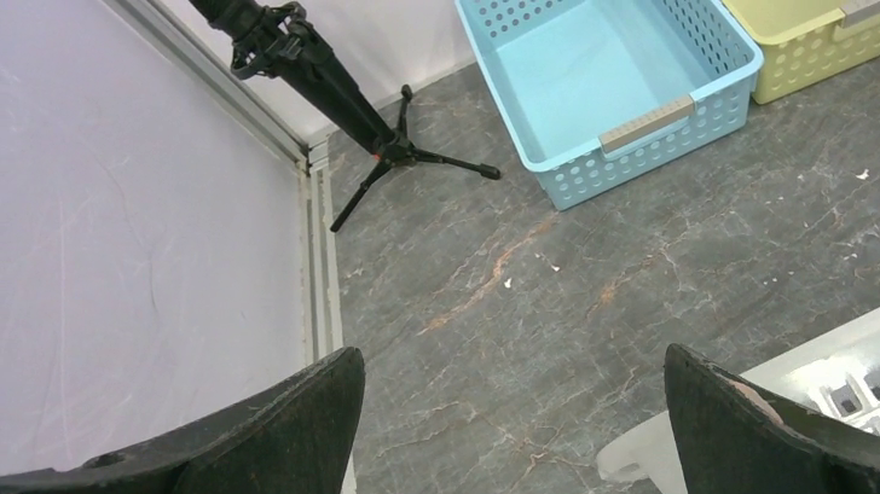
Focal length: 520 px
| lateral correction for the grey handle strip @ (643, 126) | 105 millimetres to the right |
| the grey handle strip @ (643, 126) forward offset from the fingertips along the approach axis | 290 millimetres |
